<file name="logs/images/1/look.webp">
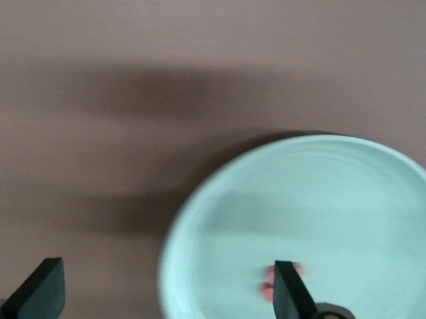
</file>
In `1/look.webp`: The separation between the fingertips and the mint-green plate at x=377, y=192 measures 155 millimeters.
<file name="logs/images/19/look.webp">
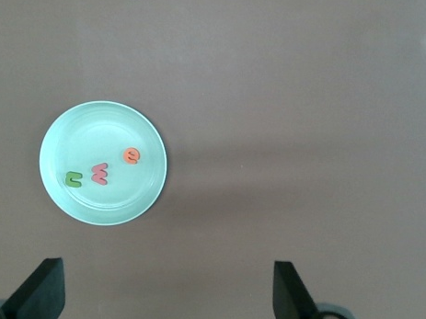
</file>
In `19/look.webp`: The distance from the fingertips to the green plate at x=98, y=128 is 436 millimeters.
